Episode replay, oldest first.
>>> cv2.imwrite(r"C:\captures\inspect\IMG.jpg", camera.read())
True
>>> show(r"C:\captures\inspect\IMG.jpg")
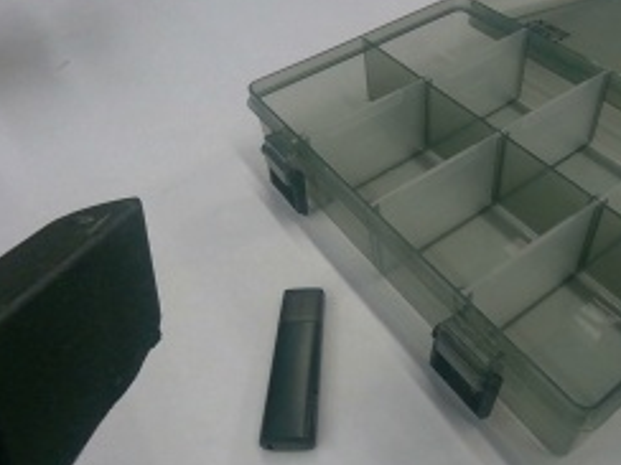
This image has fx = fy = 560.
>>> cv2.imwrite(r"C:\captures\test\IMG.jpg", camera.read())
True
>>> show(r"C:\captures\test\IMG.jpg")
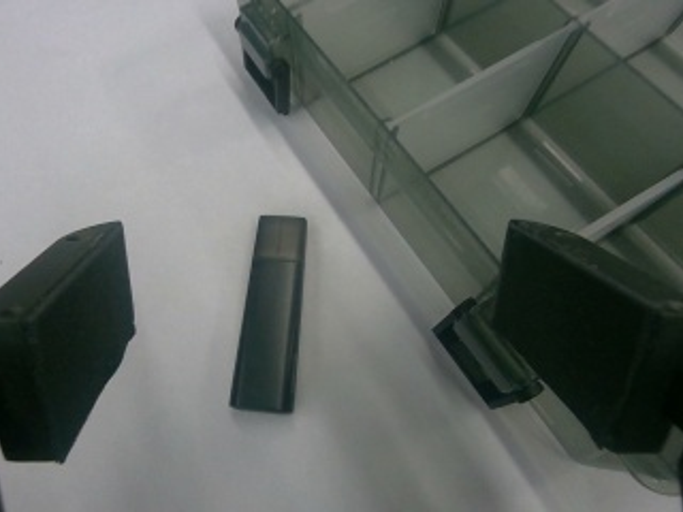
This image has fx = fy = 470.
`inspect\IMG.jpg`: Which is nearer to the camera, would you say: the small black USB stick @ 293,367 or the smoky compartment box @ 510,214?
small black USB stick

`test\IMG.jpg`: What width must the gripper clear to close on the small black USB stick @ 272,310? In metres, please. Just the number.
0.017

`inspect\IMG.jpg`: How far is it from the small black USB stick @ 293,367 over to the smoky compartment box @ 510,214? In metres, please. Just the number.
0.113

